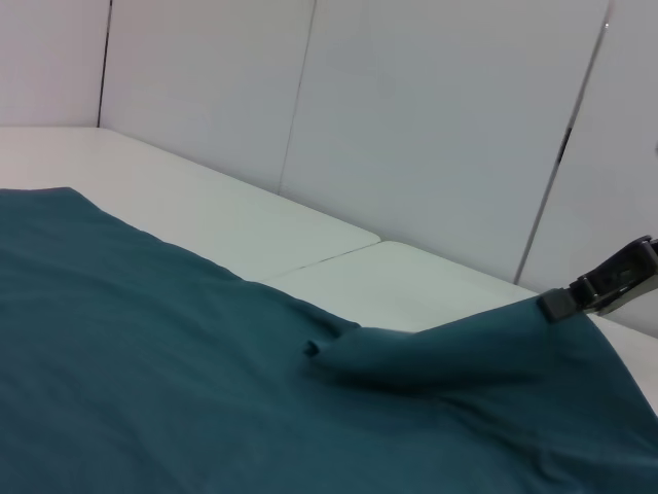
Question: Farther one, the surface at column 136, row 83 or the surface at column 473, row 63? Reply in plain English.
Answer: The surface at column 136, row 83 sits farther back.

Question: Please report the distance between the lens and the surface at column 236, row 472. Reply in plain English.
Answer: About 33.3 cm from the camera.

Question: whats closer to the camera the surface at column 375, row 427 or the surface at column 204, row 340
Reply in plain English.
Answer: That's the surface at column 375, row 427.

Question: Work out how far the surface at column 545, row 409 is from the camera's viewpoint. Reply in plain English.
Answer: Roughly 41.7 cm.

Question: Can you tell how far the surface at column 565, row 407 is from the camera? Reply in plain English.
Answer: The depth is 41.4 cm.

